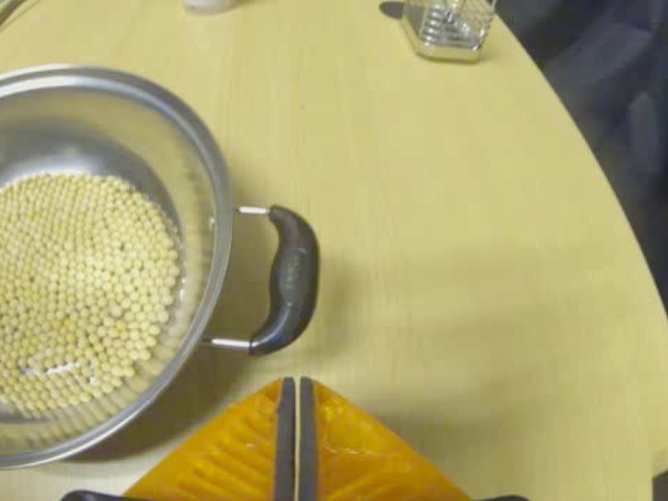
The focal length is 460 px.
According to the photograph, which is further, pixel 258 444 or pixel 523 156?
pixel 523 156

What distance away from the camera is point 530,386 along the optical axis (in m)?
0.230

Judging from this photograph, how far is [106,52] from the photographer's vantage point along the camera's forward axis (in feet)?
1.285

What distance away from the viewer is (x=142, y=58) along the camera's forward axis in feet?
1.272

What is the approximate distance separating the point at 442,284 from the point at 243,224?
0.132 metres

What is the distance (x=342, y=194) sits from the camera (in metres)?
0.305

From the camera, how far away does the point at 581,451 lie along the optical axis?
0.205 metres

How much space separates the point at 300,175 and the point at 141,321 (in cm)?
15.7

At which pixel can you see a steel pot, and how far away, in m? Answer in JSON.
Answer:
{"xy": [16, 262], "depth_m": 0.243}

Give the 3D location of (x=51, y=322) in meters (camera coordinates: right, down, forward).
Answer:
(-0.162, 0.052, 0.223)

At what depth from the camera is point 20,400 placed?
0.190 m

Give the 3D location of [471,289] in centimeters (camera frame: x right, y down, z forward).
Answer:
(8.4, 2.8, 26.7)

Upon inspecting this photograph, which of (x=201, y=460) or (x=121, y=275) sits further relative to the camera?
(x=121, y=275)

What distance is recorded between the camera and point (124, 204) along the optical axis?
280 mm

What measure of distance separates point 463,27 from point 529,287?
0.982 ft

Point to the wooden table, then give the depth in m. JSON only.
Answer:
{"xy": [424, 248], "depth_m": 0.283}

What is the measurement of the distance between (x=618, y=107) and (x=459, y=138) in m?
0.619

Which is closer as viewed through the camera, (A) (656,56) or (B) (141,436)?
(B) (141,436)

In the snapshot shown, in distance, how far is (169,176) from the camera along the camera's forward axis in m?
0.255
